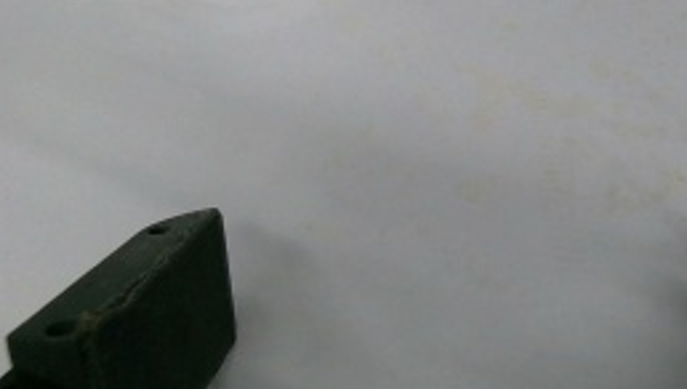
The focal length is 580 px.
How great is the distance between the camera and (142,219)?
11.6 cm

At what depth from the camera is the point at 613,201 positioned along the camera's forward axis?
4.12 inches

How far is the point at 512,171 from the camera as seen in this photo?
0.11 m

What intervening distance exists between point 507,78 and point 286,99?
47 mm

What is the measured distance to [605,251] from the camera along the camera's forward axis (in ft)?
0.33

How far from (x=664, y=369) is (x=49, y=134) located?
12.6 cm

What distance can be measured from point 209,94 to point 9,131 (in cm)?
4.1

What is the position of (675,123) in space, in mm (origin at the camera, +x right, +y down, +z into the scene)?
(68, -15, 111)

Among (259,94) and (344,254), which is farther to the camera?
(259,94)

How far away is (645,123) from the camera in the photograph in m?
0.11

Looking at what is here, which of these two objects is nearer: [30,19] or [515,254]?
[515,254]

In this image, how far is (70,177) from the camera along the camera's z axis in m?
0.12

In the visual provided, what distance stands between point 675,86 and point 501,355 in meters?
0.07

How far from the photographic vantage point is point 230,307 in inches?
3.91

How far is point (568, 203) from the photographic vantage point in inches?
4.16

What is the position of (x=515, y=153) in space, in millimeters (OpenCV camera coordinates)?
(34, -8, 112)

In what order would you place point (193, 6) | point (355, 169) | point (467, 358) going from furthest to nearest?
point (193, 6) → point (355, 169) → point (467, 358)

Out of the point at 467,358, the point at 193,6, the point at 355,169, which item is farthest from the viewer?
the point at 193,6

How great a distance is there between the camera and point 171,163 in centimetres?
12.1

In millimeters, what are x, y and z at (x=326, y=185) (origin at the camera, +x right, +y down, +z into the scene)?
(-3, -2, 114)

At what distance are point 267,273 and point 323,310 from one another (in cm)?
1.3
